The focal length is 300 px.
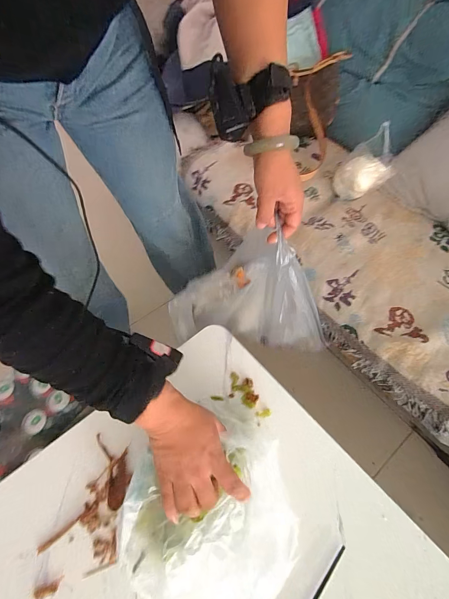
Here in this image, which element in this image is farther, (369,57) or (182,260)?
(369,57)

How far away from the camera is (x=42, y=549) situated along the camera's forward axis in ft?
1.209

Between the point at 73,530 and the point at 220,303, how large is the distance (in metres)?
0.431

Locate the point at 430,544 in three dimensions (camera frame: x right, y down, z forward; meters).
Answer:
(0.278, 0.331, 0.397)

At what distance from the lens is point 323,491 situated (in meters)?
0.423

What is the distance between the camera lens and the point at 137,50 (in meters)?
0.445

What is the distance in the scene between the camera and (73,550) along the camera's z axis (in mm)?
370

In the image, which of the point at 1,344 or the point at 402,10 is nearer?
the point at 1,344

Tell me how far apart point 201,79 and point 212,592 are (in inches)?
44.71

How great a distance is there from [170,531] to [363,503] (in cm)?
27.9

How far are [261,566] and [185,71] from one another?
3.698ft

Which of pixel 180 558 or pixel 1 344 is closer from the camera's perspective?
pixel 1 344

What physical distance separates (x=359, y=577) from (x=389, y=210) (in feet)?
2.543

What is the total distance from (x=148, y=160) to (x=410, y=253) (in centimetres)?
63.2

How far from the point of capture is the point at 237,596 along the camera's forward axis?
13.26 inches

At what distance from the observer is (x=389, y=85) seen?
0.864 metres

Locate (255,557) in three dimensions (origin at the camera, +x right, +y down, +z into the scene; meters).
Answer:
(0.037, 0.313, 0.350)

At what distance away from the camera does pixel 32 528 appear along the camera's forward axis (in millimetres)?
380

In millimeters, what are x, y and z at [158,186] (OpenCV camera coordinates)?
(-126, -214, 568)

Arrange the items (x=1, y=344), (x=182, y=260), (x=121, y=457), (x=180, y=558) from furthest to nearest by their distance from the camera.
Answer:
1. (x=182, y=260)
2. (x=121, y=457)
3. (x=180, y=558)
4. (x=1, y=344)

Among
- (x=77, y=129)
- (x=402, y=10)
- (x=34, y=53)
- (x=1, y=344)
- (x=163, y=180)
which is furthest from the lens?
(x=402, y=10)

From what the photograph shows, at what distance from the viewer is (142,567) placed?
0.318 metres

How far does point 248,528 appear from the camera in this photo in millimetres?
360
